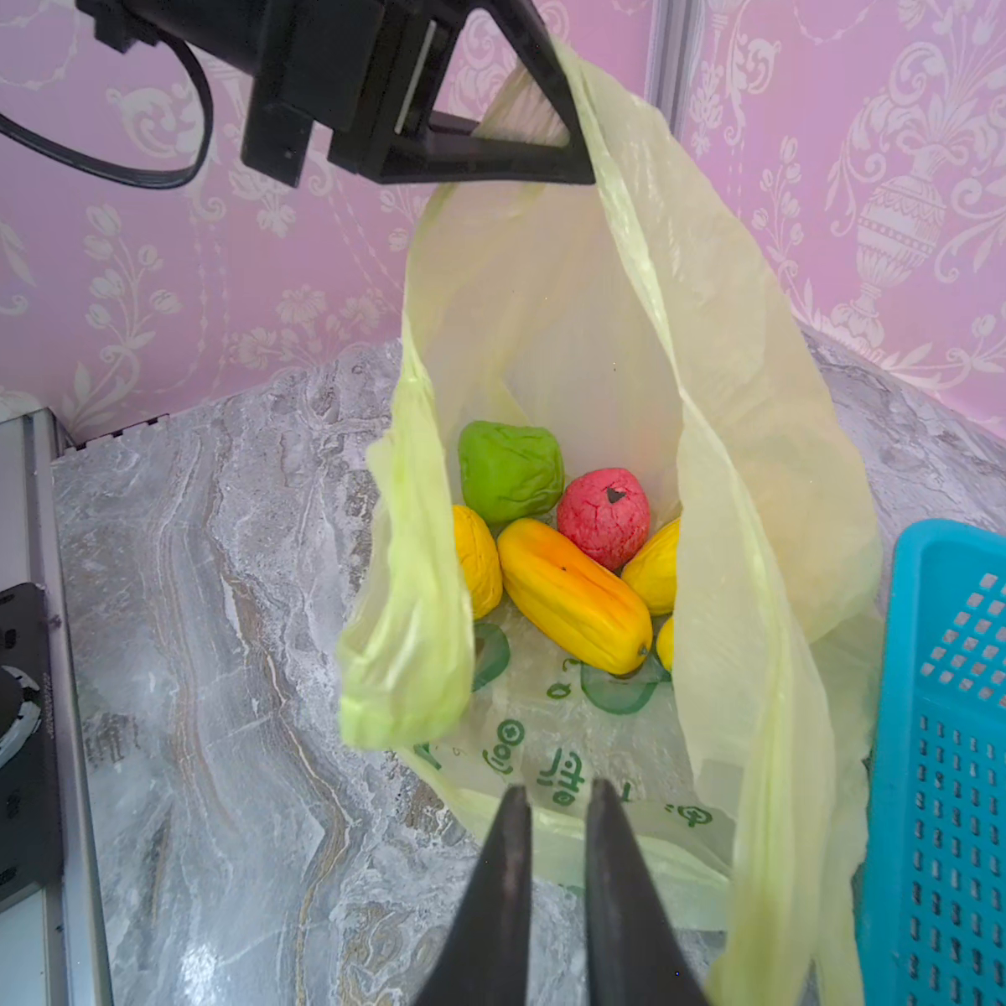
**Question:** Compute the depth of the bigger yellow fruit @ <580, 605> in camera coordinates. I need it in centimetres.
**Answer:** Around 34.1 cm.

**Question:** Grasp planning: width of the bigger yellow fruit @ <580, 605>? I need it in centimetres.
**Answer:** Around 5.3 cm.

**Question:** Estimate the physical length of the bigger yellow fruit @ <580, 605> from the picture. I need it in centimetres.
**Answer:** Around 11.7 cm.

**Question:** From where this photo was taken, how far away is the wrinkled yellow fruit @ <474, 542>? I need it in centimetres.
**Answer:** Around 35.4 cm.

